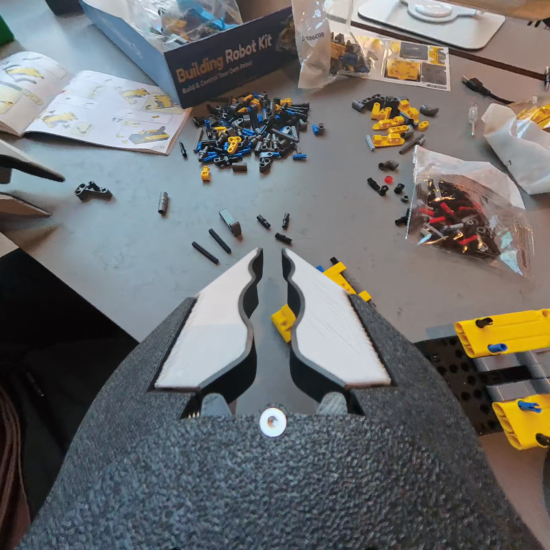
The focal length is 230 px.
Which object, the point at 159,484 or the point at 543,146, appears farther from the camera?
the point at 543,146

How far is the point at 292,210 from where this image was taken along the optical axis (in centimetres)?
23.5

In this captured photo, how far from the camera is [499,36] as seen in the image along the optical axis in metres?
0.389

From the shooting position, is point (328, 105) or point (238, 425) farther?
point (328, 105)

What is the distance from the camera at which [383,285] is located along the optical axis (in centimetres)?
20.1

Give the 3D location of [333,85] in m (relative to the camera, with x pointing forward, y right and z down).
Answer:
(0.328, 0.083, -0.270)

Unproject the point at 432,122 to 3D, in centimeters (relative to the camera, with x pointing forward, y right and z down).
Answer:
(29.5, 20.1, -19.5)

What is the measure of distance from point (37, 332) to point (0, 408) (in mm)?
97

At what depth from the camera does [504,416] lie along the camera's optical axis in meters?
0.133

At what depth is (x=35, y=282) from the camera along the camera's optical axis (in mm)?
328

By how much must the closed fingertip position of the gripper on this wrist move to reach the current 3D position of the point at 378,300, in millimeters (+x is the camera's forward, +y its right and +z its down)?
(42, 88, 36)

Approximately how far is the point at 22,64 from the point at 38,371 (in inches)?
15.11

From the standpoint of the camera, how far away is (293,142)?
0.268 m

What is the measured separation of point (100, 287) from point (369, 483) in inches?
9.07

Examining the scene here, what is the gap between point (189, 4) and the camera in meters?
0.307

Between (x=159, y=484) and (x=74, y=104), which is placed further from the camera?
(x=74, y=104)

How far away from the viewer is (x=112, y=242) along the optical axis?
21.8 centimetres

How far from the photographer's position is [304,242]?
8.61 inches

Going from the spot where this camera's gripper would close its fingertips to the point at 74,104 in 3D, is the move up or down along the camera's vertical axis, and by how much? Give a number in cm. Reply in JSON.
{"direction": "up", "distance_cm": 19.8}

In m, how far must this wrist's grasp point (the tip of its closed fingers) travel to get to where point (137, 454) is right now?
0.121

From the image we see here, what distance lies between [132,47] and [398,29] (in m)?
0.433

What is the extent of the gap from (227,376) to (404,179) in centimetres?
27.6

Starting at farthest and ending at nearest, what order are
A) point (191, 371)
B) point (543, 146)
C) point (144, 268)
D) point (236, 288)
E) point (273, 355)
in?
point (543, 146)
point (144, 268)
point (273, 355)
point (236, 288)
point (191, 371)

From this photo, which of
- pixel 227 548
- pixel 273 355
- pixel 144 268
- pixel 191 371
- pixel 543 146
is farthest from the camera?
pixel 543 146

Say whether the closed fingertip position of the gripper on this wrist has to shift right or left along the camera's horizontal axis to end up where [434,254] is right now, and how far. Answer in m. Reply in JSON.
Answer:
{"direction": "right", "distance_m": 0.148}

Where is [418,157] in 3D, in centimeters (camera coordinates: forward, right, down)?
(23.9, 14.9, -12.2)

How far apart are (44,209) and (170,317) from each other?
10.10 inches
